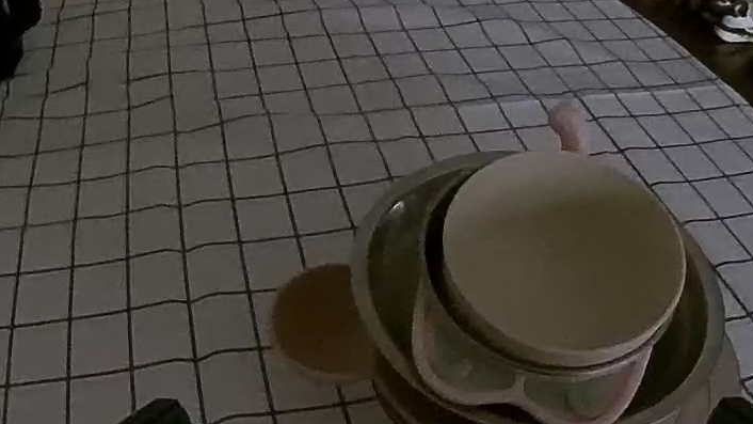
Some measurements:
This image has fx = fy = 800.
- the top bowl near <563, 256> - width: 11 centimeters
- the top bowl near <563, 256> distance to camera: 35 centimeters
